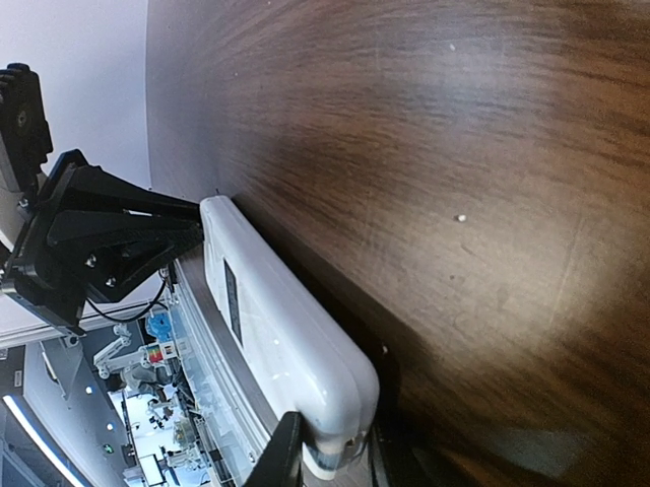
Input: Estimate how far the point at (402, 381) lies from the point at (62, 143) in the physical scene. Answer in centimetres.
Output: Close to 74.0 cm.
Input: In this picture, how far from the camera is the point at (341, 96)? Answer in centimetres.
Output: The point at (341, 96) sits about 8.0 cm away.
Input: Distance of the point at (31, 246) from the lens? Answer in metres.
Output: Its depth is about 0.124 m.
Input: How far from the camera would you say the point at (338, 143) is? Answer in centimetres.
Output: It's 8.5 cm away.
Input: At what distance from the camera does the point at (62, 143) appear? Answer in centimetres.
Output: The point at (62, 143) sits about 52.1 cm away.
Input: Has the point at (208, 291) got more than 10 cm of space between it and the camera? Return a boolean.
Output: True
